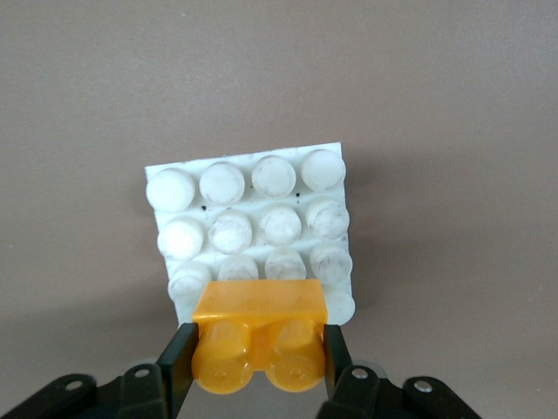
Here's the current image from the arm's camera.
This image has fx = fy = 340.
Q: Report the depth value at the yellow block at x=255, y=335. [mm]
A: 151 mm
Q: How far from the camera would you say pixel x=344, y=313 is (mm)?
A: 237 mm
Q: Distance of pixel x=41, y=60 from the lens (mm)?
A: 199 mm
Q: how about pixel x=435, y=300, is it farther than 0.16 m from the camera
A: Yes
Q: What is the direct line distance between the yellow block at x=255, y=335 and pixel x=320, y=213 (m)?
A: 0.093 m
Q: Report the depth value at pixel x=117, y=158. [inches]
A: 8.6 in
